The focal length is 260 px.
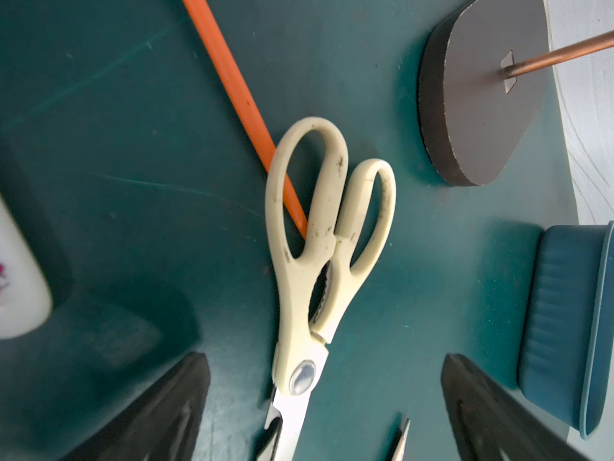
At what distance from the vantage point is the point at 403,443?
0.586ft

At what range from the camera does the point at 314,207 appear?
0.393 feet

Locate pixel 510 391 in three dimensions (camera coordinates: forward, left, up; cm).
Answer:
(30.2, -25.1, -18.4)

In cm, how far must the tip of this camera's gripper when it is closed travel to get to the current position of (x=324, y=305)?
3.7

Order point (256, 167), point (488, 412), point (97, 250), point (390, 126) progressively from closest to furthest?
1. point (488, 412)
2. point (97, 250)
3. point (256, 167)
4. point (390, 126)

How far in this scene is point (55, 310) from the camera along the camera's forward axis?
85mm

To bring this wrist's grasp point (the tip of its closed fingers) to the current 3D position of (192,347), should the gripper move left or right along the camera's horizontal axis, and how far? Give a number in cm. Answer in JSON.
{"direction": "left", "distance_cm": 5.2}

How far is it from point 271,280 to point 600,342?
498mm

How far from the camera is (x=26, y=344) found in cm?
8.3

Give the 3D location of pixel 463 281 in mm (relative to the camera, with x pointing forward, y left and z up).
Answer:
(218, -138, -42)

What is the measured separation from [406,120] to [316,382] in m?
0.153

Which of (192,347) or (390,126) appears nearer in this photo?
(192,347)

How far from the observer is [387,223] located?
14.9cm

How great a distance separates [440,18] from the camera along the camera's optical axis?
0.572ft

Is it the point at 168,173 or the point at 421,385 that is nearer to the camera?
the point at 168,173

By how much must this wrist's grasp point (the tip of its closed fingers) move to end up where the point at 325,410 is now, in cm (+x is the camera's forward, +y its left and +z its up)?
(5.0, -0.3, -4.6)

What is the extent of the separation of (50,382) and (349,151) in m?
0.143

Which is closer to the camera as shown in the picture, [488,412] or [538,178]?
[488,412]

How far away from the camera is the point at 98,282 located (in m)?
0.090

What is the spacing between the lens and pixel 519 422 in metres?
0.060

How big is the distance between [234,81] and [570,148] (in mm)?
541

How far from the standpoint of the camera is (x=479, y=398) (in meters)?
0.072

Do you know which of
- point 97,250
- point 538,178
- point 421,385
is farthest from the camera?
point 538,178

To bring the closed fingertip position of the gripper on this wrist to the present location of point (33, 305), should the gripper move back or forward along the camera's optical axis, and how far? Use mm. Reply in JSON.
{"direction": "back", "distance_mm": 21}

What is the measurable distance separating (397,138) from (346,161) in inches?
2.42

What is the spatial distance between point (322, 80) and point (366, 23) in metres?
0.047

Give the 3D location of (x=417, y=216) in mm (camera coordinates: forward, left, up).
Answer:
(178, -79, 10)
